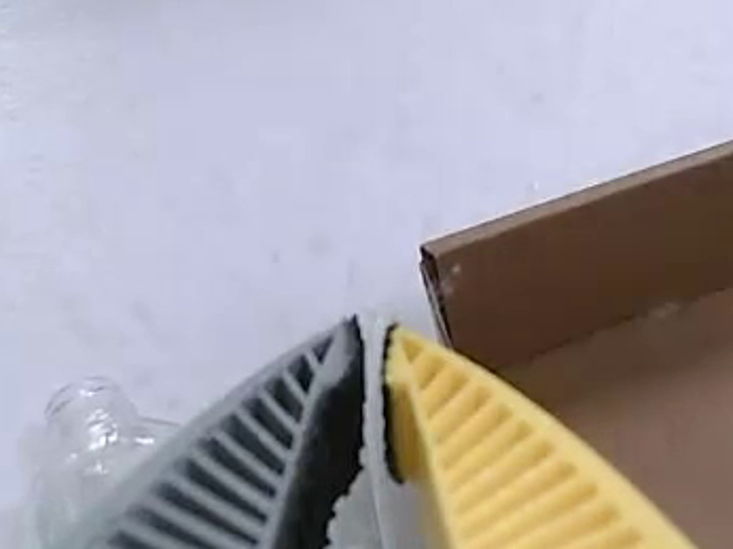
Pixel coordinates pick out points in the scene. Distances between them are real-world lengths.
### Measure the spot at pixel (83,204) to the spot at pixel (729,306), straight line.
0.190 m

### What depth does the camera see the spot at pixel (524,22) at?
0.327 m

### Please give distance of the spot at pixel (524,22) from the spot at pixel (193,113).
0.118 m

